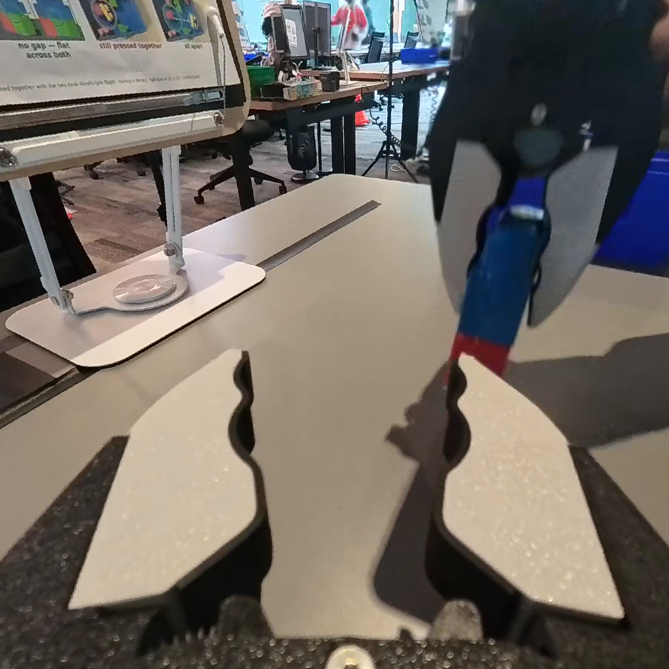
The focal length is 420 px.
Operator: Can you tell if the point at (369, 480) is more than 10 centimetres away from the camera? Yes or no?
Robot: yes
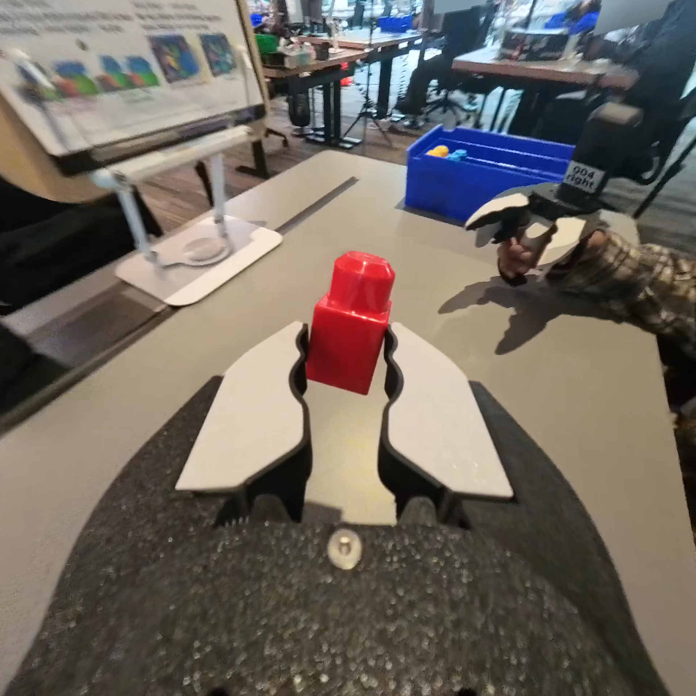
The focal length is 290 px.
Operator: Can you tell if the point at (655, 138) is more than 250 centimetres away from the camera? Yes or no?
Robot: no
